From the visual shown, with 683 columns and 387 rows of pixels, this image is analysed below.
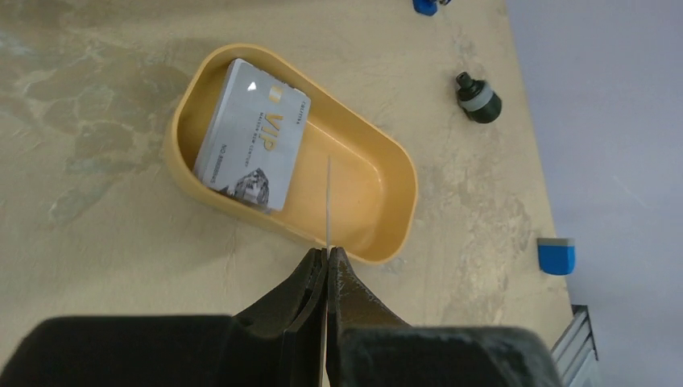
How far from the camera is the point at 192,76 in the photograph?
23.1 centimetres

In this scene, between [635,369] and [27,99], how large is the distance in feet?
2.585

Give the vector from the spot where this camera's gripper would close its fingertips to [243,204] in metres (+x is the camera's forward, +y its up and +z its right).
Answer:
(0.074, 0.020, -0.059)

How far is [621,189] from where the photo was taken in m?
0.483

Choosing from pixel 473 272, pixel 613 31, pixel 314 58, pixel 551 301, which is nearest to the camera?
pixel 314 58

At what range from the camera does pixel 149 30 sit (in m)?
0.217

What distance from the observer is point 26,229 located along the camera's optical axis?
17.5 cm

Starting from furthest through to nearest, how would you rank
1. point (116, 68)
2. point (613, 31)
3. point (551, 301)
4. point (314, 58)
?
point (551, 301) → point (613, 31) → point (314, 58) → point (116, 68)

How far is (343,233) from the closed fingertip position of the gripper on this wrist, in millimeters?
144

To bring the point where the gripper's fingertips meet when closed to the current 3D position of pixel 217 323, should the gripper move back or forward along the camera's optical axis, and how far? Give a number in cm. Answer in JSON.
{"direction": "back", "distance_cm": 11.5}

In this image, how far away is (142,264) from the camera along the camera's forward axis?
205mm

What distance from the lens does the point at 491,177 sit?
1.463 feet

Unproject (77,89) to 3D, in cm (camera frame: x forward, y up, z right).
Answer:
(19.3, 6.1, -15.2)

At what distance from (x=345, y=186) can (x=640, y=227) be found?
17.88 inches

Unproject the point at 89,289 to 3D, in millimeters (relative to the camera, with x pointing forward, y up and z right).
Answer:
(189, -51, -142)

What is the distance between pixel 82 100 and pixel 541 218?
562mm

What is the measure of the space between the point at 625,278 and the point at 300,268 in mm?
596

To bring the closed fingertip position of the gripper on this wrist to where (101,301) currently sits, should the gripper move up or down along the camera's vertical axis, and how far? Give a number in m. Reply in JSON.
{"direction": "down", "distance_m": 0.034}

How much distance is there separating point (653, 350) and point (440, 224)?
1.417 ft

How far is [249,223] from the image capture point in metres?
0.246

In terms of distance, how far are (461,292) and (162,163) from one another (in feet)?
1.068

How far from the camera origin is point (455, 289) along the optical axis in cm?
38.3

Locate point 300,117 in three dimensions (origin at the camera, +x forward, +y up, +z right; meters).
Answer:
(0.243, 0.056, -0.032)

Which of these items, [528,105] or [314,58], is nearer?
[314,58]

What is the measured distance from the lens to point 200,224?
22.7 cm

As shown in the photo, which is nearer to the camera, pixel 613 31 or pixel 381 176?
pixel 381 176

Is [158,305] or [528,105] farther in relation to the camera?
[528,105]
